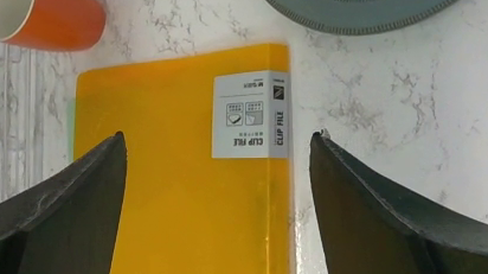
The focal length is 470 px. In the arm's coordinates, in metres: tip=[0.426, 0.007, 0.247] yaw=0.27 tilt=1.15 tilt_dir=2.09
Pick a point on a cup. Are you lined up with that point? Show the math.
Cup: pixel (33, 7)
Going straight down, the gripper lands at: (368, 167)
Error right in the picture ≈ -0.256 m
Error up in the picture ≈ 0.141 m
Picture right, in the arm's axes = (cos(yaw), sin(yaw)) = (cos(0.27), sin(0.27)) = (0.964, 0.267)
Picture up, in the arm's axes = (-sin(yaw), cos(yaw)) = (-0.267, 0.964)
Move = error right × picture right + error up × picture up = -0.256 × (0.964, 0.267) + 0.141 × (-0.267, 0.964) = (-0.284, 0.068) m
Goal = tip + move = (0.426, 0.007) + (-0.284, 0.068) = (0.142, 0.075) m
Length of the move = √((-0.284)² + 0.068²) = 0.292 m
Lined up (within 0.02 m)? 0.292 ≥ 0.02, so no
